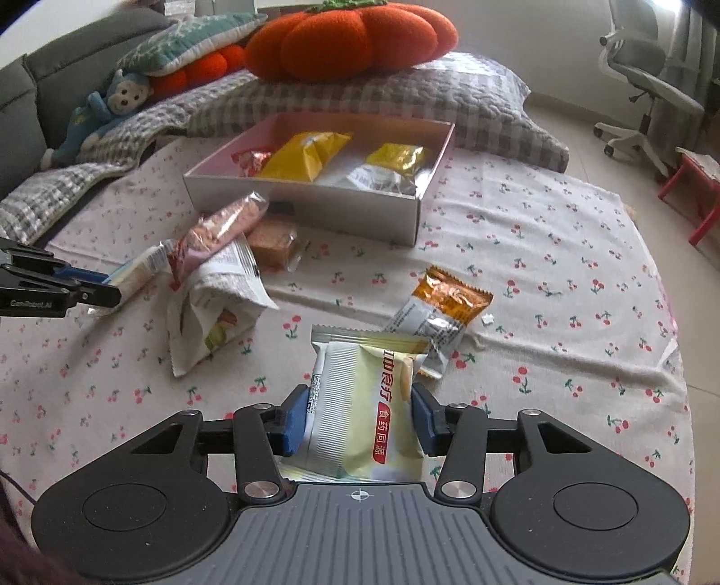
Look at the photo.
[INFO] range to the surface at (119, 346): 0.222 m
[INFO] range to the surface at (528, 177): 0.350 m
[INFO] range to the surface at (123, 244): 0.320 m
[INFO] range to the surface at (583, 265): 0.252 m
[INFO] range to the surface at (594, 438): 0.156 m
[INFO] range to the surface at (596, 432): 0.159 m
